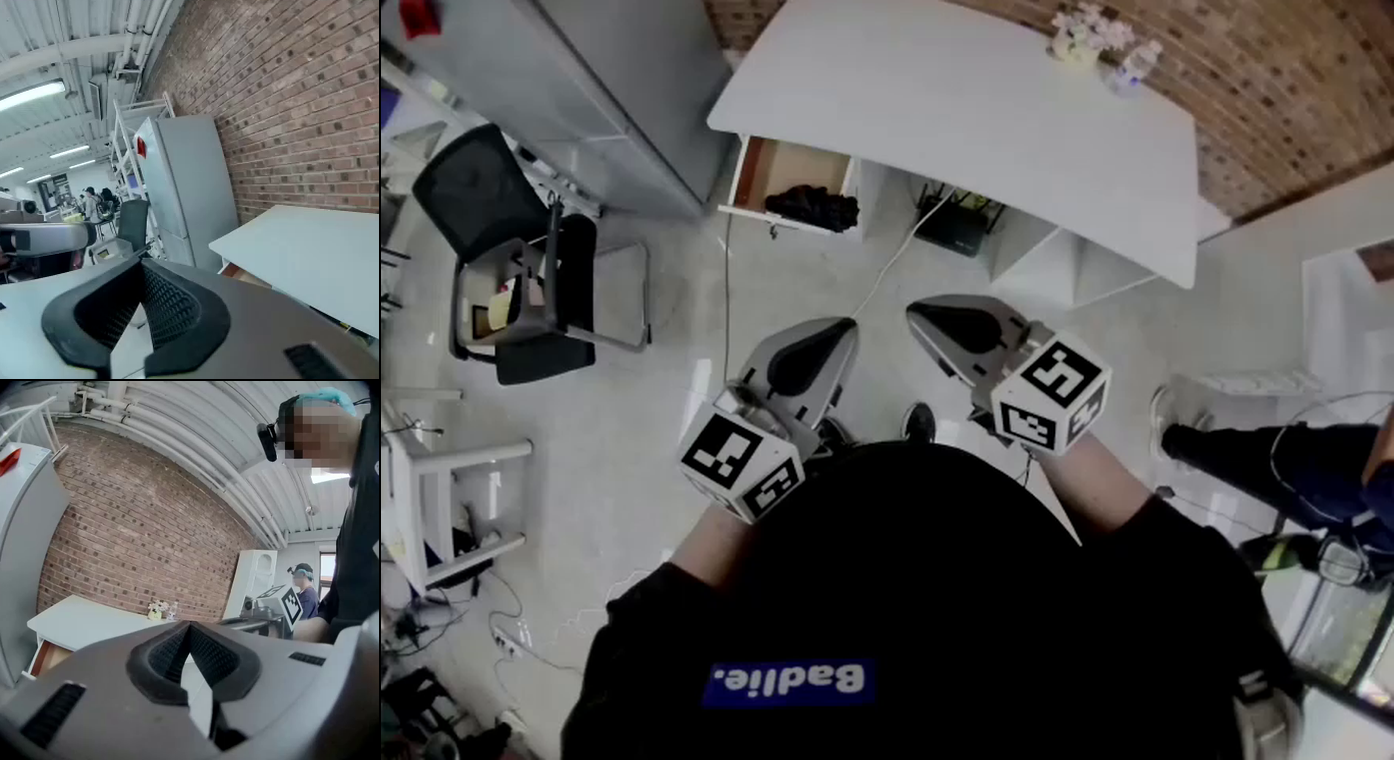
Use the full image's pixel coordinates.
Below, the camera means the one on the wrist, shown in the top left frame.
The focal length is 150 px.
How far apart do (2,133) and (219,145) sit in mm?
3827

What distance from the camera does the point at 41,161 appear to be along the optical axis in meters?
2.70

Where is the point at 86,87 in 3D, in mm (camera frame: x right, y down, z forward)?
(-1585, -1718, 1807)

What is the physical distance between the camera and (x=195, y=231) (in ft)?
3.65

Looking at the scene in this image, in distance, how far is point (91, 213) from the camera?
8.868 feet

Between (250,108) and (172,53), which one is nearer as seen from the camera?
(250,108)

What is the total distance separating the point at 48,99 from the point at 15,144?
1563 mm

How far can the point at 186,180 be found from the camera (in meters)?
1.06

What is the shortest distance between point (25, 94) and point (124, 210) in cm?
177.7

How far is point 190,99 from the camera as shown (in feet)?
4.62

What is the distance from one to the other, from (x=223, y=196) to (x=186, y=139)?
1.734ft

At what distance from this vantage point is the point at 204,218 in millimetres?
1150

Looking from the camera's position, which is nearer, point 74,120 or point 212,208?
point 212,208

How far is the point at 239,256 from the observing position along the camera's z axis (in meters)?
0.66

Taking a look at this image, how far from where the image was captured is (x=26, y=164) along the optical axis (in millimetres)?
2456

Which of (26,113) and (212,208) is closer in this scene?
(212,208)

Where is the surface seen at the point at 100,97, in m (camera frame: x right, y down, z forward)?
(-1.351, -1.517, 1.928)
